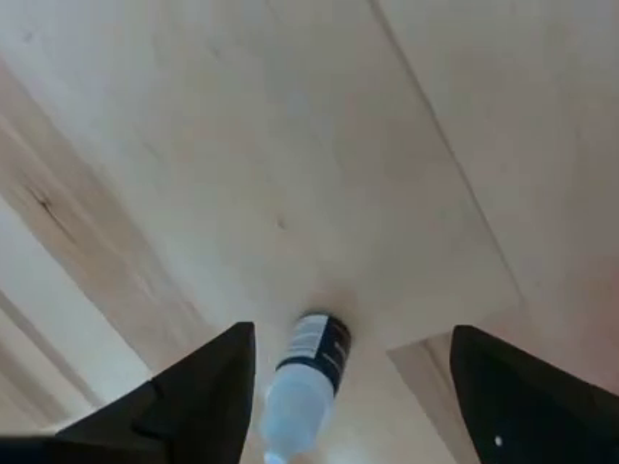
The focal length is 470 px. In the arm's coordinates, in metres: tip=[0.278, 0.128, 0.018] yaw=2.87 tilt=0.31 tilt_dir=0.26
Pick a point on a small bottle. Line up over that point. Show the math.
Small bottle: at (302, 373)
Going straight down, the gripper lands at: (374, 284)
Gap right in the picture: about -0.014 m
Gap up in the picture: about -0.013 m
Picture right, in the arm's axes = (cos(yaw), sin(yaw)) = (cos(2.87), sin(2.87)) = (-0.963, 0.268)
Picture up, in the arm's axes = (-sin(yaw), cos(yaw)) = (-0.268, -0.963)
Move = gap right * picture right + gap up * picture up = -0.014 * (-0.963, 0.268) + (-0.013) * (-0.268, -0.963) = (0.017, 0.009) m
Target = tip + move = (0.278, 0.128) + (0.017, 0.009) = (0.295, 0.137) m
Length of the move = sqrt(0.017^2 + 0.009^2) = 0.019 m
Lined up already (within 0.02 m)? 0.019 < 0.02, so yes
